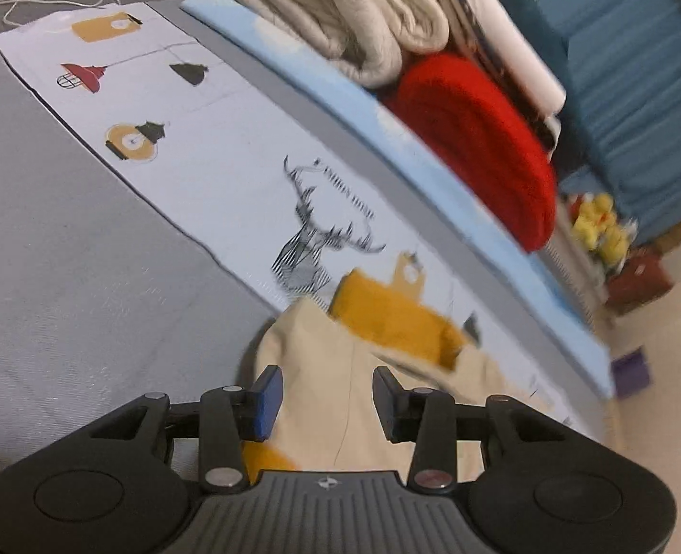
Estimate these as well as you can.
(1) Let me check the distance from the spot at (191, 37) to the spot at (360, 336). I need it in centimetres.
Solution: 55.7 cm
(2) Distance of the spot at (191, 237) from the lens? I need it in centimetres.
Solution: 32.6 cm
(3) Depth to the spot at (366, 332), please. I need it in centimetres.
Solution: 38.4 cm
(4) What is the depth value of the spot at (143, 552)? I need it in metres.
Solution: 0.035 m
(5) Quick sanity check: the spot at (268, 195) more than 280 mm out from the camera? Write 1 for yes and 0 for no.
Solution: 1
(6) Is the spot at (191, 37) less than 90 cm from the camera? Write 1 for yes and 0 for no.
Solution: 1
